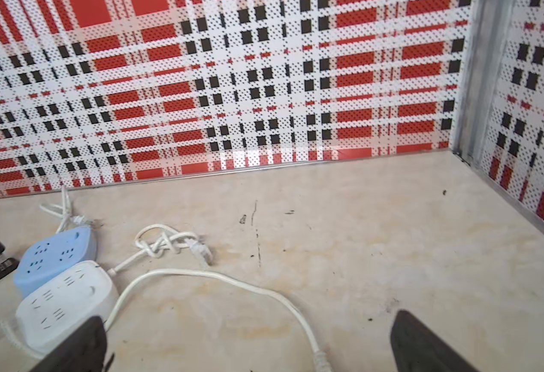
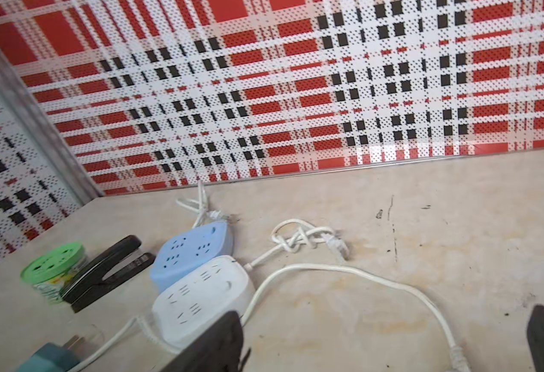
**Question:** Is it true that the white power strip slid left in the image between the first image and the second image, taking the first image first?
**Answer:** no

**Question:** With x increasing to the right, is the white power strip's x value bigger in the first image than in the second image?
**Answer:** no

